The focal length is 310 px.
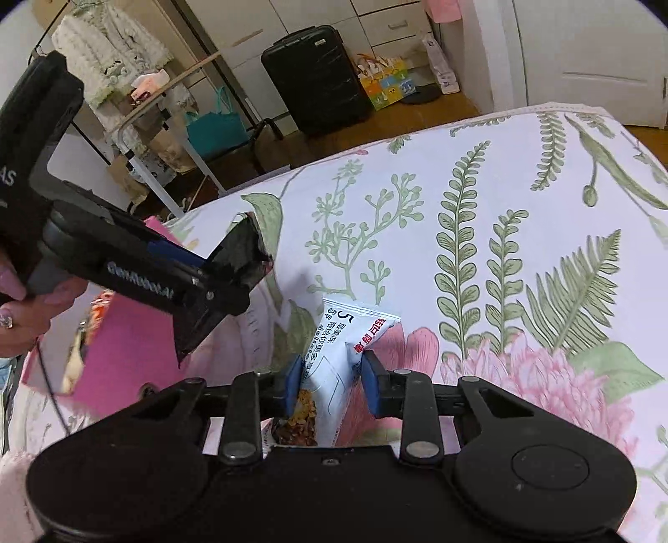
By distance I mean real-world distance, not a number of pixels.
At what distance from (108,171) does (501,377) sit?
82.54 inches

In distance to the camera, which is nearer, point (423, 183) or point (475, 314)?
point (475, 314)

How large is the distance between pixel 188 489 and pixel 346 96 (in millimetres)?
1555

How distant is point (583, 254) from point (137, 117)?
1.114m

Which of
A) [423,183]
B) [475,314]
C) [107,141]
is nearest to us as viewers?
[475,314]

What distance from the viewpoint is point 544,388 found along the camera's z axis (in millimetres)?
156

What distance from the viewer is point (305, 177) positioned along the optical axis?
42.2 cm

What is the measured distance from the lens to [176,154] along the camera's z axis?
1350 millimetres

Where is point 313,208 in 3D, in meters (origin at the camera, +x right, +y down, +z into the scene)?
(-0.020, -0.095, 0.358)

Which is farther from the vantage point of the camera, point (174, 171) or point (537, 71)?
point (174, 171)

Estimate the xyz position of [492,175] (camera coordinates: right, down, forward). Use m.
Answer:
(0.166, -0.117, 0.272)

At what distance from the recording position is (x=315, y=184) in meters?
0.394

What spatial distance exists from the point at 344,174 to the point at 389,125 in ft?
3.678

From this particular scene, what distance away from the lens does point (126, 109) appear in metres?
1.077

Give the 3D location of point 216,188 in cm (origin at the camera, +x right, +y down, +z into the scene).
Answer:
(-53.7, -47.7, 135.3)

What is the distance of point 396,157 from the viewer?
357mm

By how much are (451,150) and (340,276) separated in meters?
0.208

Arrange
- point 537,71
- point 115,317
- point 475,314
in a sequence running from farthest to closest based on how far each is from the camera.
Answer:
point 537,71
point 115,317
point 475,314

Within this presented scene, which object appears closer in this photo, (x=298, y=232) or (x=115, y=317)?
(x=115, y=317)

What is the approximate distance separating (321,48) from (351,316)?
4.590 ft

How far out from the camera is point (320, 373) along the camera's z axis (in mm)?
134

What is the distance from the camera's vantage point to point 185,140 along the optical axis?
44.46 inches

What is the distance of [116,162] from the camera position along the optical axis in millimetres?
1399
